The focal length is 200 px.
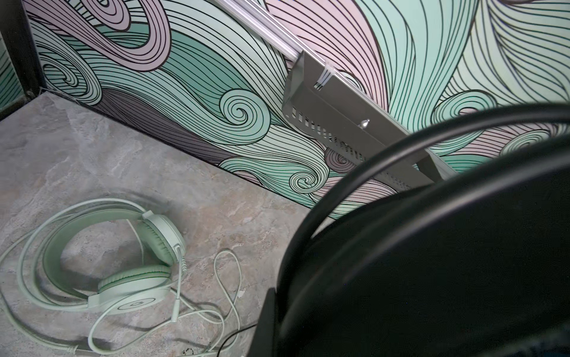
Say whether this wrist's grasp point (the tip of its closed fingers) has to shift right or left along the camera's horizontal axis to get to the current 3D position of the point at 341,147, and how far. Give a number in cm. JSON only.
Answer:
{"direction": "right", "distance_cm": 11.1}

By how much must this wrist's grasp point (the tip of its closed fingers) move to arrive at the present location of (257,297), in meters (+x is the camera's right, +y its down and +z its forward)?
(-0.057, 0.211, 0.401)

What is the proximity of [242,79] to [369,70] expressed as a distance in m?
0.27

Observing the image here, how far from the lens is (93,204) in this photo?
1.351ft

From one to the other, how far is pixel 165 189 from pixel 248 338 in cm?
38.3

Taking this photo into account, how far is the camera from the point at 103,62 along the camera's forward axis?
44.4 cm

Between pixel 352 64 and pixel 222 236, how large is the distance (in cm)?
48.1

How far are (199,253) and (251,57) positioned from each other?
0.43 m

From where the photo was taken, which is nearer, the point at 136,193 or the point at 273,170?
the point at 136,193

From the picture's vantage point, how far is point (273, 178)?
0.68 m

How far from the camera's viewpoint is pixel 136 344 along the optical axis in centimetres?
34.8

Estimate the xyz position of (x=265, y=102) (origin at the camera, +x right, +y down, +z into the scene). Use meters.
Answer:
(-0.038, -0.186, 0.493)

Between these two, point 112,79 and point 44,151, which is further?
point 112,79

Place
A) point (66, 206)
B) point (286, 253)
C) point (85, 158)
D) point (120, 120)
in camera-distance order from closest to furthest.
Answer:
point (286, 253) → point (66, 206) → point (85, 158) → point (120, 120)

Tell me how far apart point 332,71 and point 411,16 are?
15.0cm

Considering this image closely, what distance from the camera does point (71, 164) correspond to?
42.5 centimetres

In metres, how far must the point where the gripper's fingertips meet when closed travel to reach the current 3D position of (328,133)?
0.29

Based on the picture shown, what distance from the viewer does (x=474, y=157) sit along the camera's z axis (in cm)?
54.8

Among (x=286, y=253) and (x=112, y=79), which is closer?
(x=286, y=253)

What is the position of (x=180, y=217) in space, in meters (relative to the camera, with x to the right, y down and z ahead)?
(-0.246, 0.078, 0.490)

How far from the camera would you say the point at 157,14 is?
0.38m

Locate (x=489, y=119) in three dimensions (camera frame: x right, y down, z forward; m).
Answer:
(0.063, -0.018, 0.060)

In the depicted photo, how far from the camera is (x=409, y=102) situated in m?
0.46

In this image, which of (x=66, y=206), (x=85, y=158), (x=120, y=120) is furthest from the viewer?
(x=120, y=120)

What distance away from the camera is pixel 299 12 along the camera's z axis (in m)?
0.36

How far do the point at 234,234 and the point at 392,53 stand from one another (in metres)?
0.53

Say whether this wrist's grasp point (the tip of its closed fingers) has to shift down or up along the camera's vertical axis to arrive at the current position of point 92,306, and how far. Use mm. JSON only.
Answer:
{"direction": "down", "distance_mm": 121}
